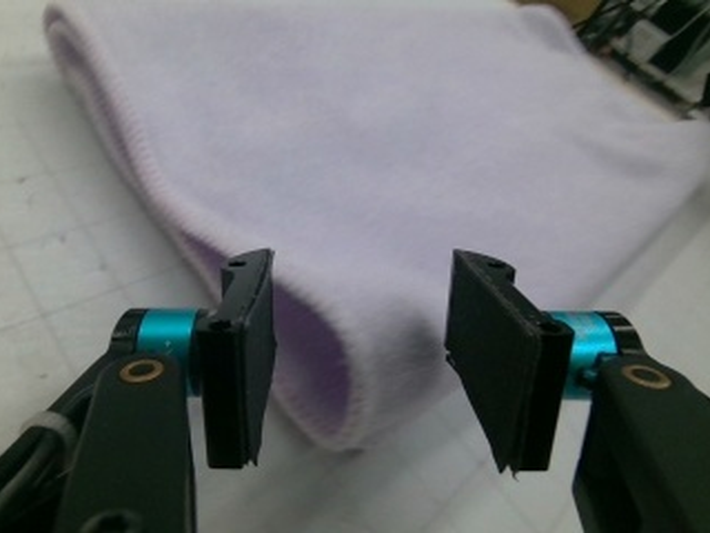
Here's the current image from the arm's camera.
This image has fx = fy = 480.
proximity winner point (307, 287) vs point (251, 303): Point (251, 303).
